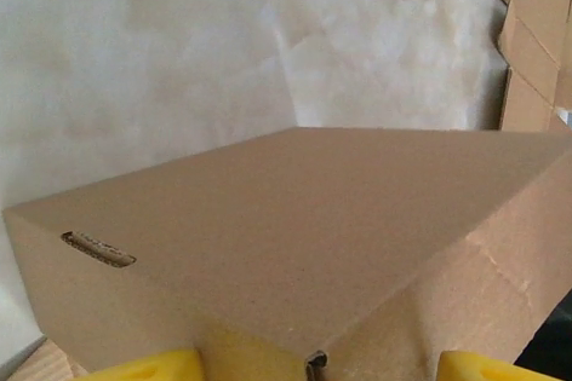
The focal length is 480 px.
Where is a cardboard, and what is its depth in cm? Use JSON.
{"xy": [319, 260], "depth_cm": 9.7}
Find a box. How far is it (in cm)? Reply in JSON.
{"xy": [561, 38], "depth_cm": 56.0}
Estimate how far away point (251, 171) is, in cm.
17.6
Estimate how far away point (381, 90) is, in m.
0.32
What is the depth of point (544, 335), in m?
0.19
